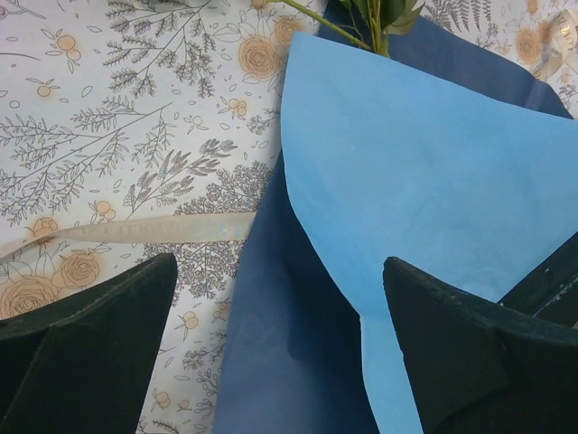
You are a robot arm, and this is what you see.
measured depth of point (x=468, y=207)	390 millimetres
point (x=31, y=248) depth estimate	265 millimetres
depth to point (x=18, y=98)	263 millimetres
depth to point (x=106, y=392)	91 millimetres
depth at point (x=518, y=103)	413 millimetres
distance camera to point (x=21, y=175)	263 millimetres
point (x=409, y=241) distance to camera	366 millimetres
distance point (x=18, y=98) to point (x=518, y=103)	503 millimetres
